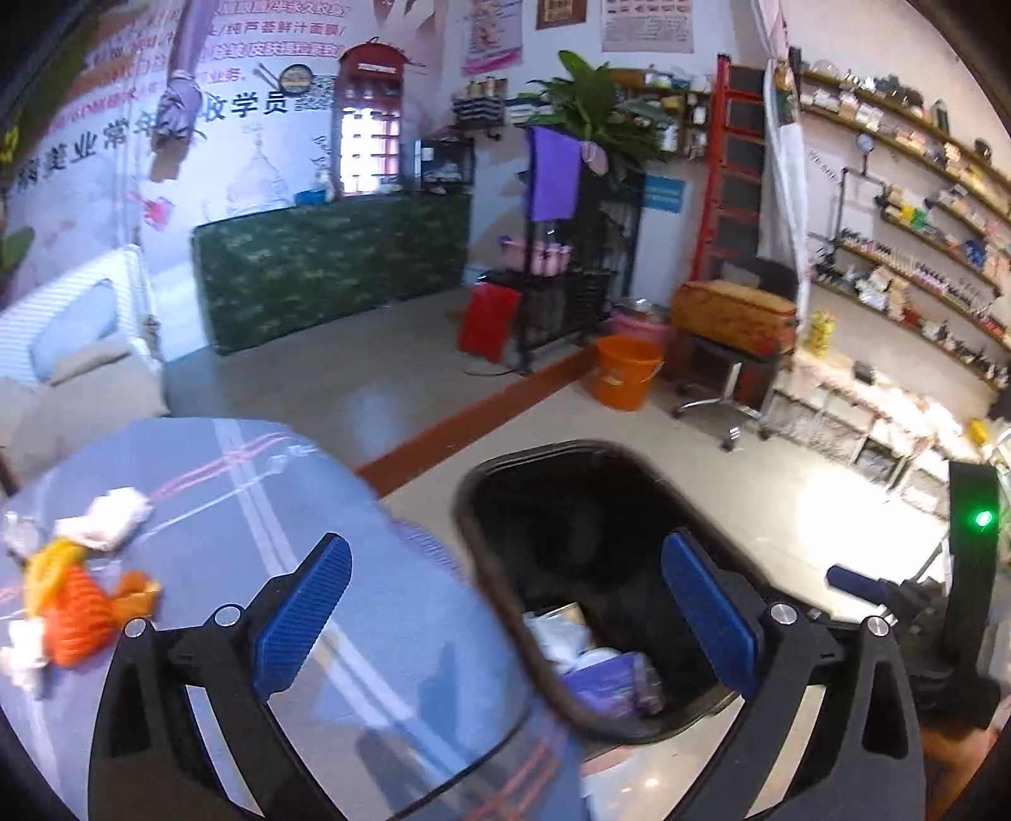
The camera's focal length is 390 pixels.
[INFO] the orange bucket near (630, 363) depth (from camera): 151.0 centimeters.
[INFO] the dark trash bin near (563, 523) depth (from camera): 45.4 centimeters.
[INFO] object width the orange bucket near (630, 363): 24.7 centimeters.
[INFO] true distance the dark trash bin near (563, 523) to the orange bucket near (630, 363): 119.7 centimeters.
